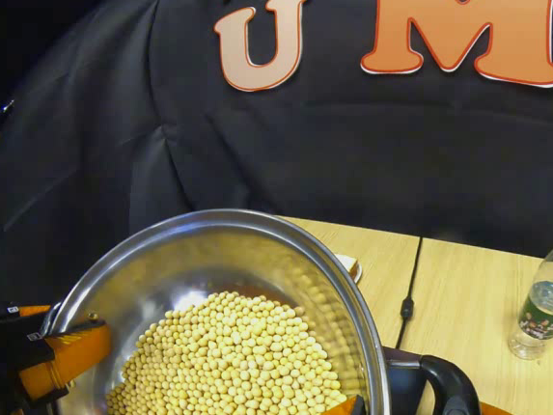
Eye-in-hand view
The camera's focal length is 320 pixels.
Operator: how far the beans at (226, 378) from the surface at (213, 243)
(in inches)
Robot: It's about 4.3 inches.
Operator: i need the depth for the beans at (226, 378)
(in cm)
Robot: Maybe 17.2 centimeters.
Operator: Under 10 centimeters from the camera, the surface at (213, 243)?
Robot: No.
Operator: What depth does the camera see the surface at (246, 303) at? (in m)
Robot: 0.222 meters.
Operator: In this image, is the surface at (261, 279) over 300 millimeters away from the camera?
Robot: No.
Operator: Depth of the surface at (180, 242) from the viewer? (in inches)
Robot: 9.5 inches.
